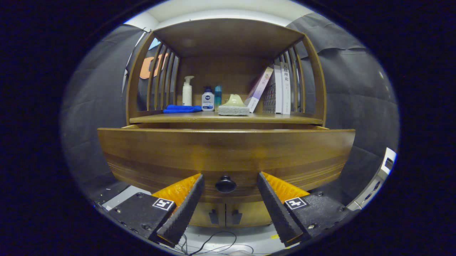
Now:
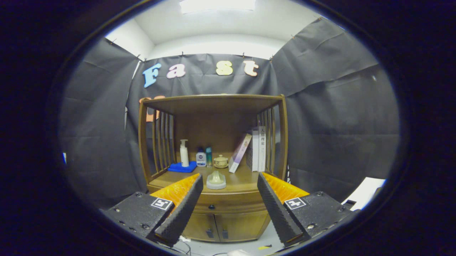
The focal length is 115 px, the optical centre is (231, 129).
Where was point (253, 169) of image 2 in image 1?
[277, 110]
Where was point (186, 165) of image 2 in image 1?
[189, 104]
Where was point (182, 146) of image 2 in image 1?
[186, 84]
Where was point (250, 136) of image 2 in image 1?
[271, 69]
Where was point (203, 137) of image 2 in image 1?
[213, 77]
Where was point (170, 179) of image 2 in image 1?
[163, 116]
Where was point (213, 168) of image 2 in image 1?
hidden
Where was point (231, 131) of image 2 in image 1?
[246, 72]
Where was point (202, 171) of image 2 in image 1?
[209, 113]
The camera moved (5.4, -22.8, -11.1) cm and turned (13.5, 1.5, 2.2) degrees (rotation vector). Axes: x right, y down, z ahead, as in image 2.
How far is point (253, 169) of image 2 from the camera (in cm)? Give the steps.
In image 1: (277, 110)
Lens distortion: too large to triangulate
Depth ≈ 54.8 cm
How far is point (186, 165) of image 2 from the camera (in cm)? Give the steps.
In image 1: (189, 104)
Lens distortion: too large to triangulate
Depth ≈ 60.2 cm
